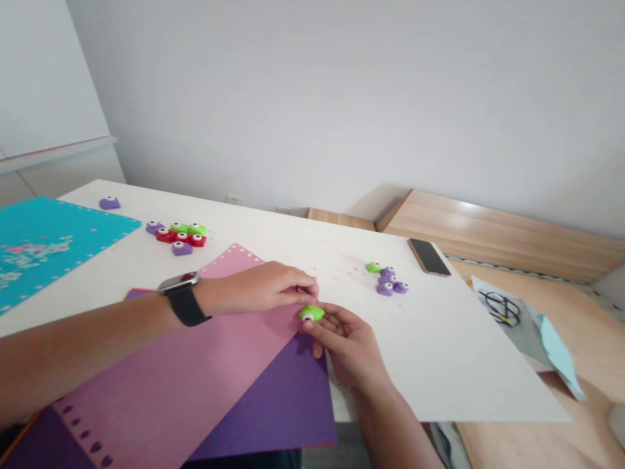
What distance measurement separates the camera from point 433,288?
528 millimetres

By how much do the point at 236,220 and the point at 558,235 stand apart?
5.901ft

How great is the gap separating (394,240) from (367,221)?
0.61m

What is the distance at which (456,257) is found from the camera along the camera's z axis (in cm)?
132.9

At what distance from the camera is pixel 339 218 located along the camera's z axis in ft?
3.94

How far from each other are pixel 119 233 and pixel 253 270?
325 mm

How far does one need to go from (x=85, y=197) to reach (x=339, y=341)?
60.8 cm

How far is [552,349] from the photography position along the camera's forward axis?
71.4 centimetres

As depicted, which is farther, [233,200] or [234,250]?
[233,200]

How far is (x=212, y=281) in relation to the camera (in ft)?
0.80

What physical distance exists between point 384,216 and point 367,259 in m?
0.74

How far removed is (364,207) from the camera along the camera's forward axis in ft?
4.03

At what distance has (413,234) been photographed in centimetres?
117.5

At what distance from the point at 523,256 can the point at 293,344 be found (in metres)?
1.74

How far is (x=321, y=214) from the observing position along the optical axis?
46.50 inches

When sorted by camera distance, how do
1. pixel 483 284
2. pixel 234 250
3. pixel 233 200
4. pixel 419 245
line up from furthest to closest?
pixel 233 200 > pixel 483 284 > pixel 419 245 > pixel 234 250

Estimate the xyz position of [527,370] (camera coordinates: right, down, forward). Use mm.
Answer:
(404, 336, 422)

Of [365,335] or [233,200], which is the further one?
[233,200]

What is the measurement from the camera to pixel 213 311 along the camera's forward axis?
0.756ft

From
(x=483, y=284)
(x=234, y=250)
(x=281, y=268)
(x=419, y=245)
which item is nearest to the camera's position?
(x=281, y=268)

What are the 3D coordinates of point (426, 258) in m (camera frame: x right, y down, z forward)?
(0.331, 0.090, 0.632)

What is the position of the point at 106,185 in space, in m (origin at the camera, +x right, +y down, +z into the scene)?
(-0.482, -0.152, 0.473)

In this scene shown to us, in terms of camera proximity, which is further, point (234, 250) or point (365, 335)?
point (234, 250)
